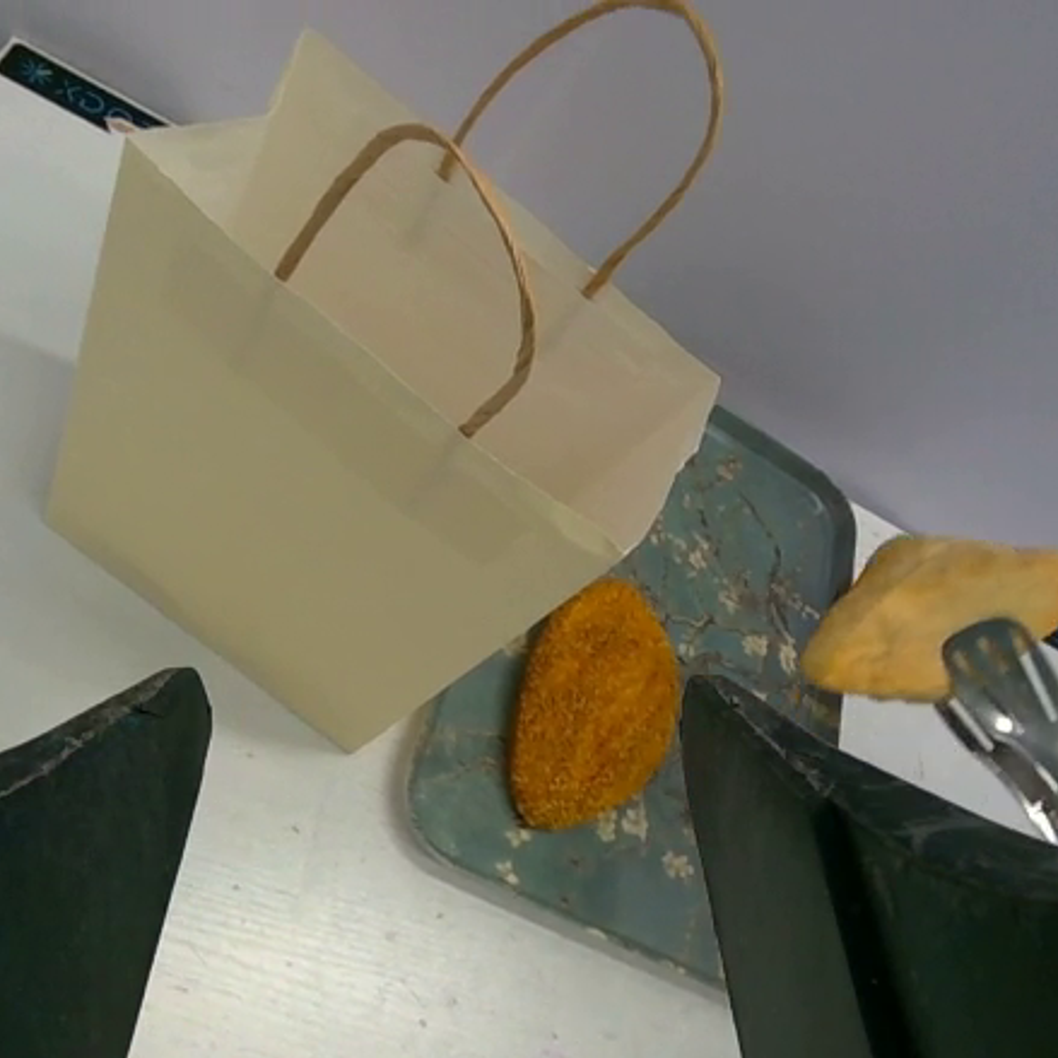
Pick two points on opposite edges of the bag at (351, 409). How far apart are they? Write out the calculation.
Real span ≈ 20.6 cm
Opposite edges: (109, 224), (581, 586)
Span in the image = sqrt((581 - 109)^2 + (586 - 224)^2) = 595 px
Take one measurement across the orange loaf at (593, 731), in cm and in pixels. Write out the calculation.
Real span ≈ 16.0 cm
Opposite edges: (581, 823), (614, 580)
Span in the image = sqrt((614 - 581)^2 + (823 - 580)^2) = 245 px
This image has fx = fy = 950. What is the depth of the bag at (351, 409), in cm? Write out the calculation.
Distance from the camera = focal length * real span / span in the image = 950 * 20.6 / 595 = 32.9 cm
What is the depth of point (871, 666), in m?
0.425
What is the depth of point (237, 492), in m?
0.401
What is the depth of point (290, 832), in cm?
50.7
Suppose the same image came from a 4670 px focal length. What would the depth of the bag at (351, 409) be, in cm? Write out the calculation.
Distance from the camera = focal length * real span / span in the image = 4670 * 20.6 / 595 = 161.7 cm
